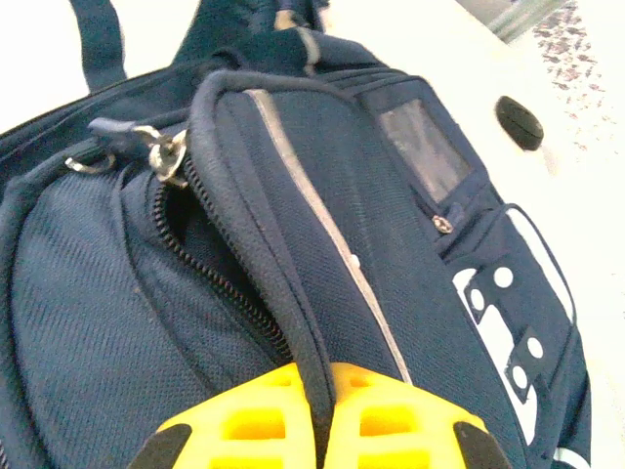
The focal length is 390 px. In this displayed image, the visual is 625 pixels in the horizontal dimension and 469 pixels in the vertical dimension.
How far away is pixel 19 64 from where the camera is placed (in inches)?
7.98

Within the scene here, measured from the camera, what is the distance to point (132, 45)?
0.807 ft

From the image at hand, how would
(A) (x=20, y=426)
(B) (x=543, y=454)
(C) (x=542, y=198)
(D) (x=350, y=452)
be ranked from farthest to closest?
(C) (x=542, y=198)
(B) (x=543, y=454)
(A) (x=20, y=426)
(D) (x=350, y=452)

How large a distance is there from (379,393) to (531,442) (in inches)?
8.89

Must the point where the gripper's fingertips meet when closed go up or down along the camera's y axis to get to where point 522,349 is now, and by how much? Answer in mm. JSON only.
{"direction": "down", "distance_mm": 41}

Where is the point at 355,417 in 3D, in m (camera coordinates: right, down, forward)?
(0.008, 0.032, 0.068)

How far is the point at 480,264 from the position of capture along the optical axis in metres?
0.264

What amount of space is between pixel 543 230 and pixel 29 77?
572 millimetres

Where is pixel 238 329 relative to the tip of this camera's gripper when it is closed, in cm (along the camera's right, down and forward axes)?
(-2.0, -1.1, 0.9)

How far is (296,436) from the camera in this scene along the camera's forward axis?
6.1 centimetres

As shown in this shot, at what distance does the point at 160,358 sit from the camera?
9.5 centimetres

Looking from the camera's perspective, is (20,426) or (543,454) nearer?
(20,426)

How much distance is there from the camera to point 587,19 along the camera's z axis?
619 mm

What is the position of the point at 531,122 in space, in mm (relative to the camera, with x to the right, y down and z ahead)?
(320, -169, 556)

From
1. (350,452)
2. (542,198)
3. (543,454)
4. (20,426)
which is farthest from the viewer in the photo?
(542,198)

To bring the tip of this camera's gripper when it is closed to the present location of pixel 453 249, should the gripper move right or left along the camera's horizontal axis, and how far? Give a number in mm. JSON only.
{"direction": "right", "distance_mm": 94}

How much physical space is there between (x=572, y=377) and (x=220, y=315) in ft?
1.021

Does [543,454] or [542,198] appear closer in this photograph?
[543,454]

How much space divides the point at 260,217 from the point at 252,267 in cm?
1.1

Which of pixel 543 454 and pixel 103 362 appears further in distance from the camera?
pixel 543 454

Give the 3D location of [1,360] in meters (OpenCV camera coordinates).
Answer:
(-0.070, 0.027, 0.085)

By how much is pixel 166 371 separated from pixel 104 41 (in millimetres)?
228

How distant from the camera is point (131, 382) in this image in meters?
0.090

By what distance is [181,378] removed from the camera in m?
0.095

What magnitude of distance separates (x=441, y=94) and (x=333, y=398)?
0.484 metres

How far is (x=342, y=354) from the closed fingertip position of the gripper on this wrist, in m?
0.012

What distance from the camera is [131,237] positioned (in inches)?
4.12
